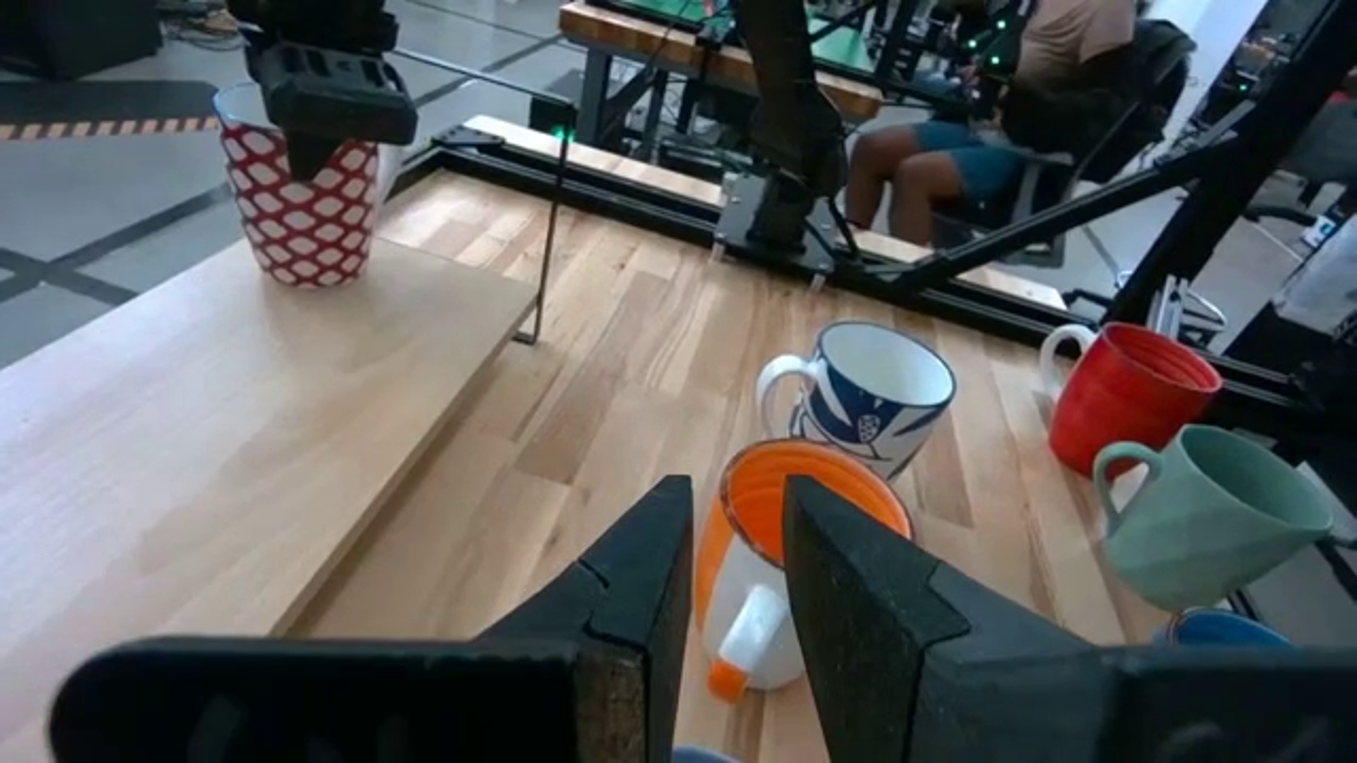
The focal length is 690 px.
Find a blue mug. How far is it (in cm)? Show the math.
Location: (878, 361)
Endpoints: (771, 362), (936, 421)
Size in pixels = √((936 − 771)² + (421 − 362)²) = 175 px
Real size ≈ 9.9 cm
Depth = focal length × real size ÷ size in pixels = 690 × 9.9 ÷ 175 = 39.0 cm
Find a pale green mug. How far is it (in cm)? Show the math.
Location: (1226, 511)
Endpoints: (1192, 424), (1232, 589)
Size in pixels = √((1232 − 1192)² + (589 − 424)²) = 170 px
Real size ≈ 10.5 cm
Depth = focal length × real size ÷ size in pixels = 690 × 10.5 ÷ 170 = 42.6 cm
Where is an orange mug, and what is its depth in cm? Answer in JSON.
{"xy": [743, 611], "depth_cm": 27.0}
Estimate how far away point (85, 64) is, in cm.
253.9
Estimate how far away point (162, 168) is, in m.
2.17
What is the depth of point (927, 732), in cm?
5.9
